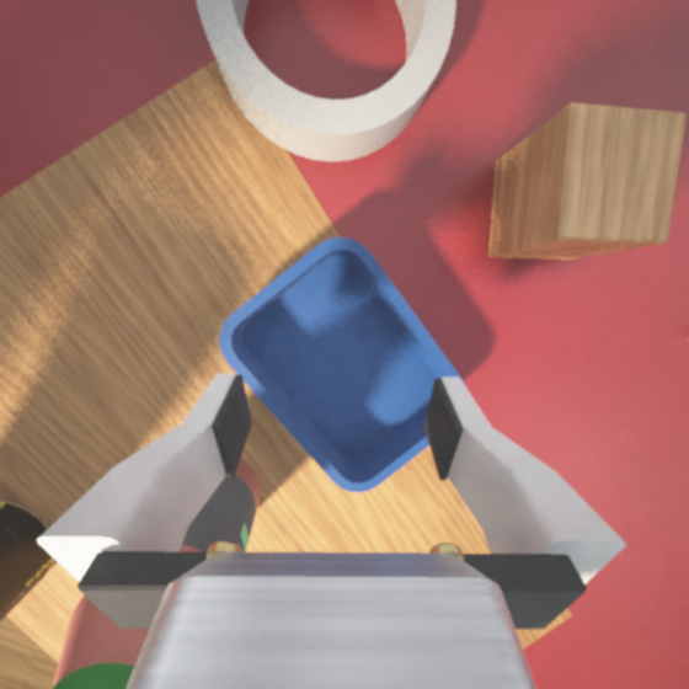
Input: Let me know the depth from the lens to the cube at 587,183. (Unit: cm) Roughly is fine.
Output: It's 11 cm away.
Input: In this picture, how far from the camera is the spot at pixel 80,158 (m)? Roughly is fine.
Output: 0.14 m.
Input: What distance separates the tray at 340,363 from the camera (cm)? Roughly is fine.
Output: Roughly 16 cm from the viewpoint.
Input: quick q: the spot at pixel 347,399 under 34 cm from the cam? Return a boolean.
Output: true
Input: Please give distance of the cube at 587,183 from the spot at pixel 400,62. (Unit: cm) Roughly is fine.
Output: Around 10 cm.
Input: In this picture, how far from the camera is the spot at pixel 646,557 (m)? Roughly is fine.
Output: I'd estimate 0.20 m.
